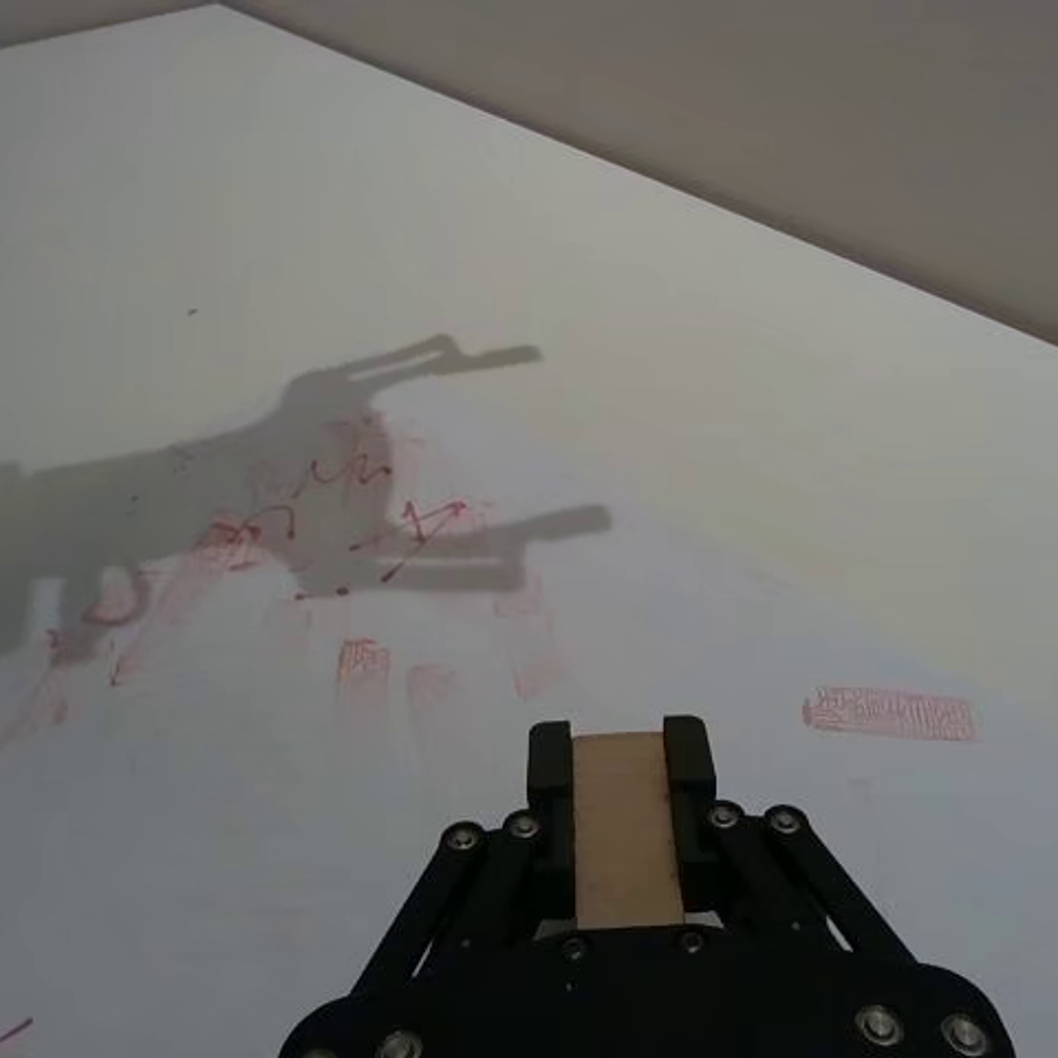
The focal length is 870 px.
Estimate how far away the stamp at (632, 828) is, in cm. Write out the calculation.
True size ≈ 1.6 cm
Endpoints: (576, 831), (671, 827)
Apparent size = √((671 - 576)² + (831 - 827)²) = 95 px
Depth = focal length · true size / apparent size = 870 · 1.6 / 95 = 14.7 cm
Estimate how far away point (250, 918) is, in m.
0.182
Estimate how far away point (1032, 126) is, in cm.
29.9
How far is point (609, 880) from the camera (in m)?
0.142
